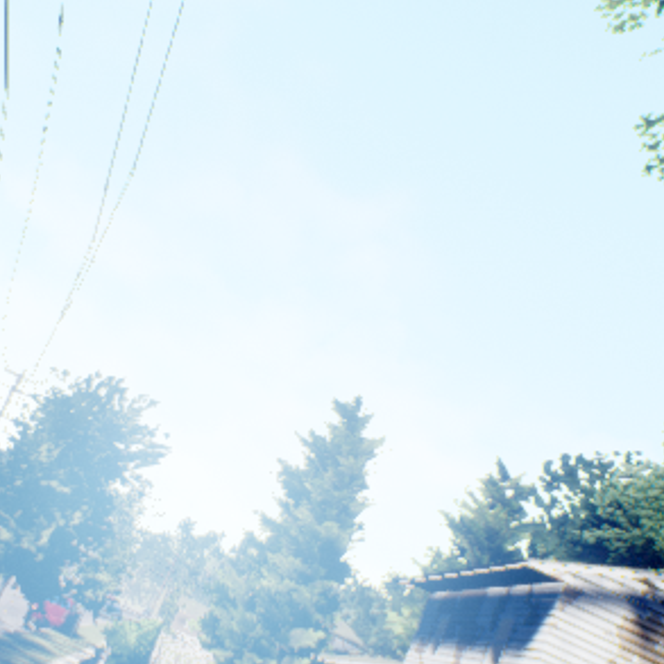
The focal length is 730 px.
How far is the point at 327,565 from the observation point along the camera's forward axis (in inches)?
1884

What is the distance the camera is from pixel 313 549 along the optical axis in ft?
153

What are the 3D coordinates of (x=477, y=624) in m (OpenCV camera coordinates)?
(4.37, 9.31, 23.06)

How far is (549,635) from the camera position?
1889cm

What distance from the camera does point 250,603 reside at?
54128mm

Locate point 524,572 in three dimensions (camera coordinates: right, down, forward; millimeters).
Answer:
(4979, 6608, 20196)

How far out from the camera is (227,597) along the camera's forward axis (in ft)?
183

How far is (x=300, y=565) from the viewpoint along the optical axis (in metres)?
46.1

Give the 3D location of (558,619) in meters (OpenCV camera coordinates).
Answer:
(5.57, 7.45, 19.09)

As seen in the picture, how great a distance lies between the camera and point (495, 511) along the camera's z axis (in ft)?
161

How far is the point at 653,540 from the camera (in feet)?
115

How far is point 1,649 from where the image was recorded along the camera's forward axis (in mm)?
18324
